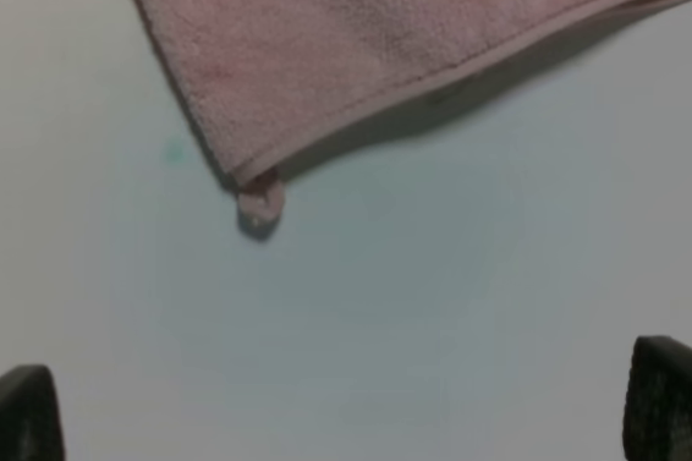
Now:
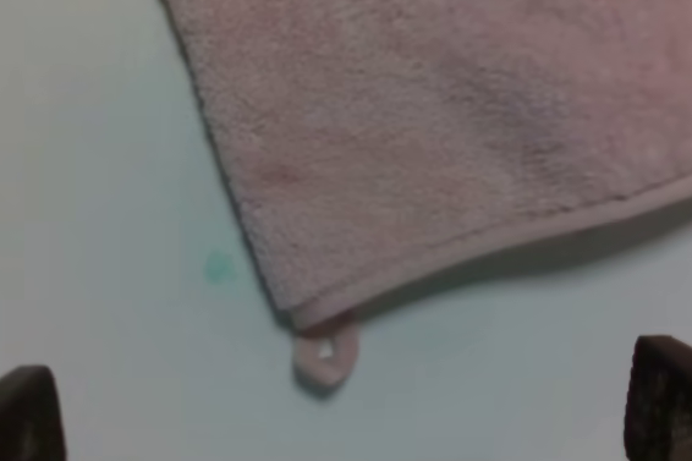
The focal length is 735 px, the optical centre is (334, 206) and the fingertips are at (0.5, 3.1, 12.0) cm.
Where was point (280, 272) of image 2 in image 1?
[224, 142]
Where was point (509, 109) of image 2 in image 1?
[373, 11]
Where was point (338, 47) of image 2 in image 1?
out of view
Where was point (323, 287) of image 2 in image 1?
[256, 150]
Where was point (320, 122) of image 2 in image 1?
[241, 33]
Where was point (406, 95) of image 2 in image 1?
[300, 9]
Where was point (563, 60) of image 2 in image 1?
out of view
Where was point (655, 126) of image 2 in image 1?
[471, 14]
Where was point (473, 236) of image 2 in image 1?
[358, 104]
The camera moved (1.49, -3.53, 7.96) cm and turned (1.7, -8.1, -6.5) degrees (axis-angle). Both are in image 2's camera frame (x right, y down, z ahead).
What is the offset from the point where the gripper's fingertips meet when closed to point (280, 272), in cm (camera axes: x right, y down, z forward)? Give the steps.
Match in image 1: (224, 142)
Lens distortion: small
Corrected for the turn = (224, 142) rotated by (-1.7, 8.1, 6.5) degrees = (335, 158)
Parallax in y = 158 - 272 = -114 px
Pixels from centre = 158 - 206 = -48 px
Depth = (focal length × move down - pixels from centre × move ahead) / parallax = (735 × (-3.53) - (-48) × 7.96) / (-114) = (-2594.55 - (-382.08)) / (-114) = -2212.47 / (-114) = 19.4 cm
Right of the camera = (x - centre x) × depth / focal length = (280 - 334) × 19.4 / 735 = -1.4 cm
Down from the camera = (y - centre y) × depth / focal length = (272 - 206) × 19.4 / 735 = 1.7 cm
From the fingertips = (right, down, depth) - fingertips = (-1.4, 1.7, 19.4) - (0.5, 3.1, 12.0) = (-1.9, -1.4, 7.4) cm
Between the fingers? no
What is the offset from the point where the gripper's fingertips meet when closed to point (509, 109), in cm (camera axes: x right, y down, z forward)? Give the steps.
Match in image 1: (373, 11)
Lens distortion: small
Corrected for the turn = (373, 11) rotated by (-1.7, 8.1, 6.5) degrees = (499, 42)
Parallax in y = 42 - 109 = -67 px
Pixels from centre = 42 - 206 = -164 px
Depth = (focal length × move down - pixels from centre × move ahead) / parallax = (735 × (-3.53) - (-164) × 7.96) / (-67) = (-2594.55 - (-1305.44)) / (-67) = -1289.11 / (-67) = 19.2 cm
Right of the camera = (x - centre x) × depth / focal length = (509 - 334) × 19.2 / 735 = 4.6 cm
Down from the camera = (y - centre y) × depth / focal length = (109 - 206) × 19.2 / 735 = -2.5 cm
From the fingertips = (right, down, depth) - fingertips = (4.6, -2.5, 19.2) - (0.5, 3.1, 12.0) = (4.1, -5.6, 7.2) cm
Between the fingers? no
